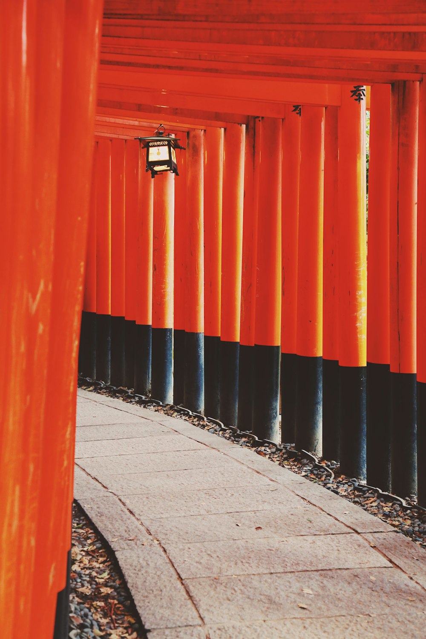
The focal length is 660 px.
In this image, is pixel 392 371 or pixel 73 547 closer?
pixel 73 547

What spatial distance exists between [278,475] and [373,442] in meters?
0.85

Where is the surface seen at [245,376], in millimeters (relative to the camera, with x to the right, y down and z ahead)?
(344, 605, 6988)

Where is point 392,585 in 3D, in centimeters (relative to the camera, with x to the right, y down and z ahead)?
(94, 139, 347)

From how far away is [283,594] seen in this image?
11.0ft

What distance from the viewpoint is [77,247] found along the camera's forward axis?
207 cm

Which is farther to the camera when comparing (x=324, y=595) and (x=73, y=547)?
(x=73, y=547)

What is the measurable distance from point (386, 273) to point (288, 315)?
145 centimetres

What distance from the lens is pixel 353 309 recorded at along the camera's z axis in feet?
18.0

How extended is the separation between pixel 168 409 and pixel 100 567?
4.48m

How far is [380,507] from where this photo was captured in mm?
4809

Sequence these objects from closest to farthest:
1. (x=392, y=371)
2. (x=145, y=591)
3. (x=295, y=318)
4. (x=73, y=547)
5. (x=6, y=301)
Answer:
(x=6, y=301) → (x=145, y=591) → (x=73, y=547) → (x=392, y=371) → (x=295, y=318)

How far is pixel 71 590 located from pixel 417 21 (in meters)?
3.59

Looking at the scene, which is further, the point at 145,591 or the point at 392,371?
the point at 392,371

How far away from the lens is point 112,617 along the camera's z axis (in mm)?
3180

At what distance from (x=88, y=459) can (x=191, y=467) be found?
929 mm

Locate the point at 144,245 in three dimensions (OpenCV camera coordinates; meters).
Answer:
(-0.91, -0.98, 8.77)

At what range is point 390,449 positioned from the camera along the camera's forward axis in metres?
5.04

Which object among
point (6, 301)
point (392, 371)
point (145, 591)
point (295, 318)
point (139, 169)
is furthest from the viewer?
point (139, 169)

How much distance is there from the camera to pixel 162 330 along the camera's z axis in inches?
336

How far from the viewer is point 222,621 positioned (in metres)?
3.07

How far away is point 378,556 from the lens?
3848mm

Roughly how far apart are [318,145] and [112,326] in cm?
475
